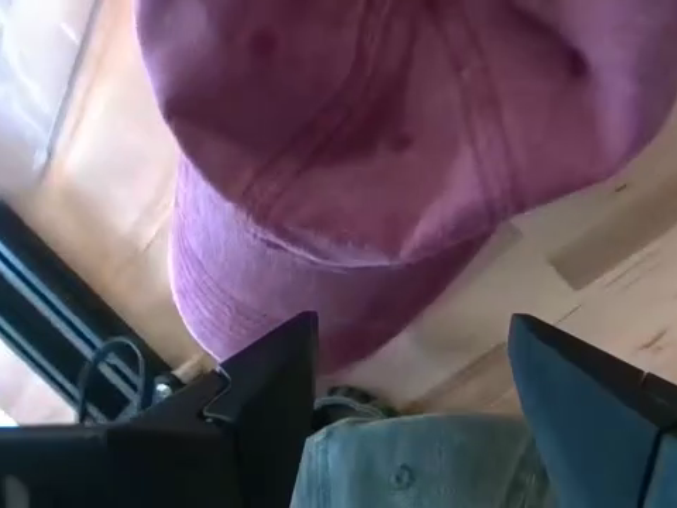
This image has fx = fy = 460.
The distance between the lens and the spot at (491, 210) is 13.3 cm.
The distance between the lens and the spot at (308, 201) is 15.2 cm.
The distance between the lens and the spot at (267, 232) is 15.1 cm.
